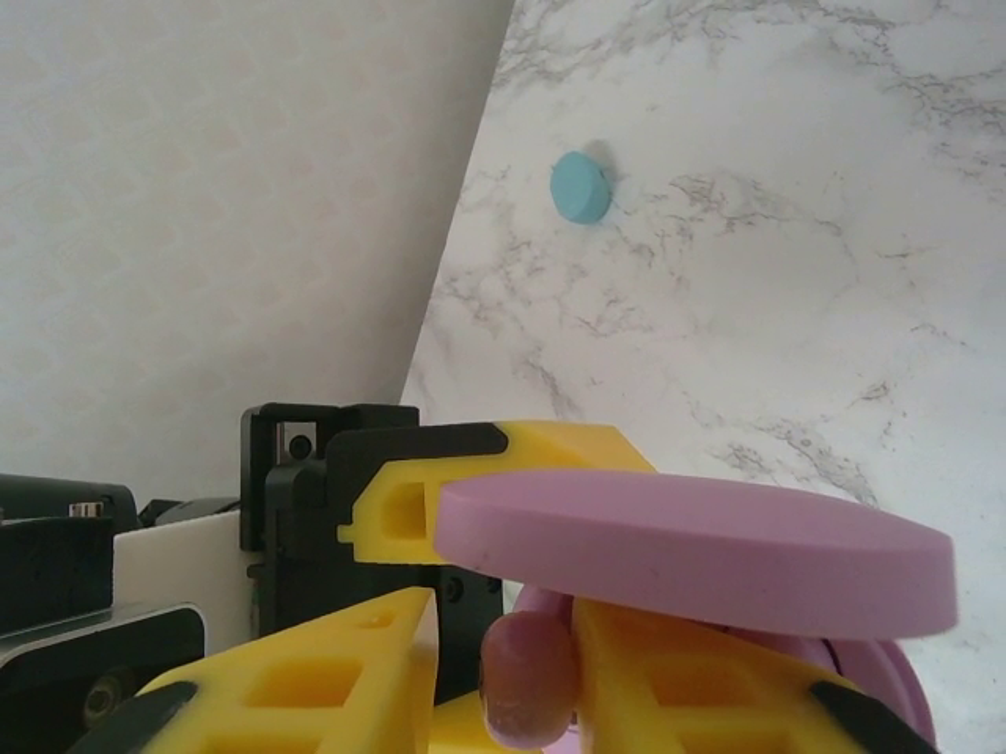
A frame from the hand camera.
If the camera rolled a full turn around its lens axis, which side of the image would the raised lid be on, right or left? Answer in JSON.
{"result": "right"}

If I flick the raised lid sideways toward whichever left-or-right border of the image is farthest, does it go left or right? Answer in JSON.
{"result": "left"}

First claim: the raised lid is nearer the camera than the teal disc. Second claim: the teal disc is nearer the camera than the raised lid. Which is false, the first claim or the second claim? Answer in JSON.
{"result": "the second claim"}

